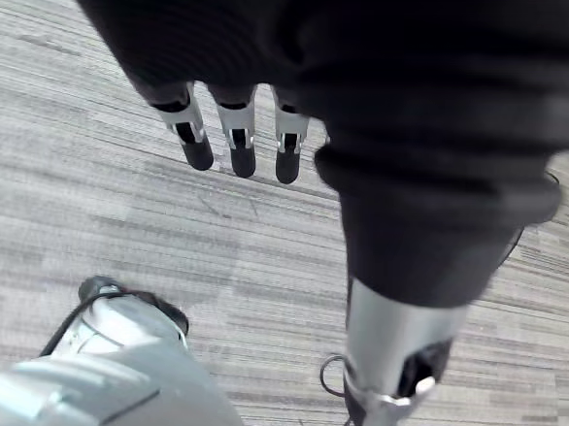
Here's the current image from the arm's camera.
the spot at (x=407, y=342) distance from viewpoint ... 0.094 metres
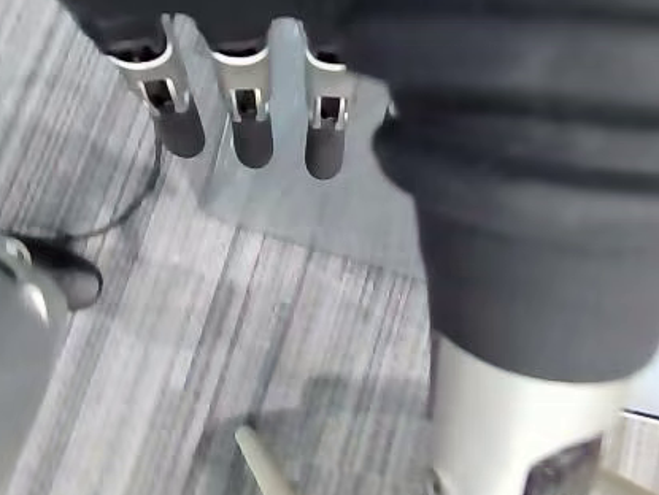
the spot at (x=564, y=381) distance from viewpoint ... 0.108 metres
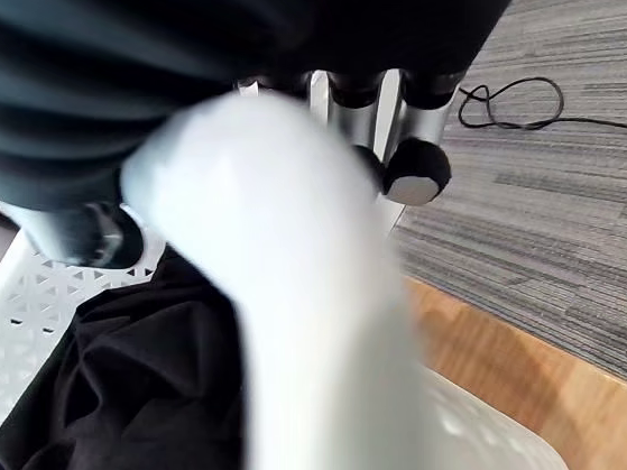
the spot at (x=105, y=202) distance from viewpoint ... 0.072 metres
